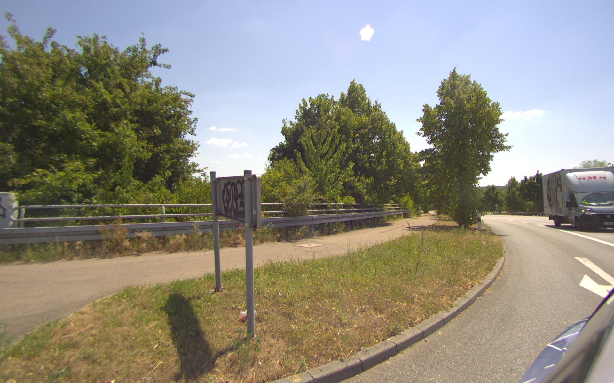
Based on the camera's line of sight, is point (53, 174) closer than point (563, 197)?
Yes

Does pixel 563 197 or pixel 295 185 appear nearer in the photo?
pixel 295 185

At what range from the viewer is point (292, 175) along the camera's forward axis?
1234 centimetres

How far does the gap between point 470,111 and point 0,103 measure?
17934mm

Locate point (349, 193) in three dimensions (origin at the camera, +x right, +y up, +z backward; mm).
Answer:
(2198, -247, -14980)

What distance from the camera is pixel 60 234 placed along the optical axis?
6.64m

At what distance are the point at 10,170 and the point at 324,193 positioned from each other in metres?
9.32

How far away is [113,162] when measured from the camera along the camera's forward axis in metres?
8.75

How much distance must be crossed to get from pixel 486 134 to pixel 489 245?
9215mm

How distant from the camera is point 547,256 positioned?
8.23 meters

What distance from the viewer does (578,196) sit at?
55.6ft

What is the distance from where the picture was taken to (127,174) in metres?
9.79

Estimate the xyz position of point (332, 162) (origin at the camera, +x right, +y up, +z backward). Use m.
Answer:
(1.28, 1.08, -14.02)

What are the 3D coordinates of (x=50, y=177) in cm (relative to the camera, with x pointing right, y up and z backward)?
(-597, 23, -751)

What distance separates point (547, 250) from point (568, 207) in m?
11.6

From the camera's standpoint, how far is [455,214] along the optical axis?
17300mm

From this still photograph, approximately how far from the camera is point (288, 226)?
34.0 ft

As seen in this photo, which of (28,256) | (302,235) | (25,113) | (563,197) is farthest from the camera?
(563,197)

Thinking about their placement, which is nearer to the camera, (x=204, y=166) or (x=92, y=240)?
(x=92, y=240)

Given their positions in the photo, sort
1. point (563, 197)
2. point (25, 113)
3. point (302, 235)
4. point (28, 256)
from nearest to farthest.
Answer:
point (28, 256) < point (25, 113) < point (302, 235) < point (563, 197)

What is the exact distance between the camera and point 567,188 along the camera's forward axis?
18.0 metres

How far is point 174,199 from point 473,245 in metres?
7.94

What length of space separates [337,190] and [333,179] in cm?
54
